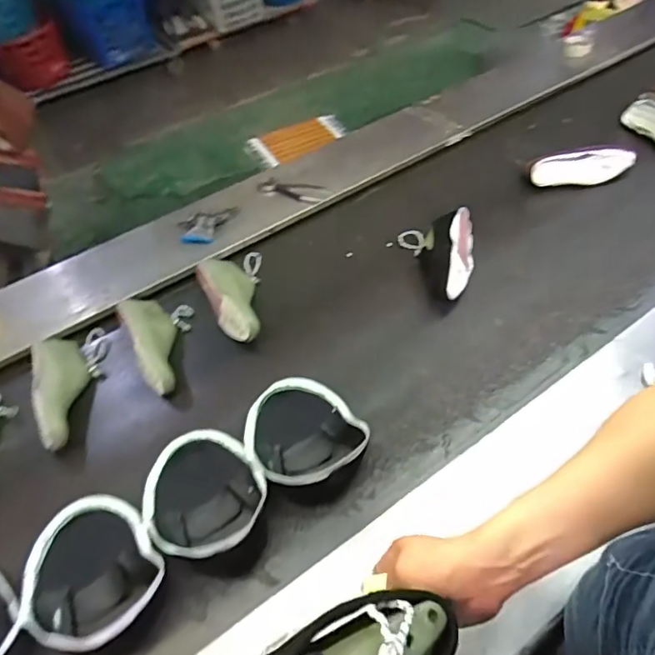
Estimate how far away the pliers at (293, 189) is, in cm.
119.0
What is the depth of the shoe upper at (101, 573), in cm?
69.0
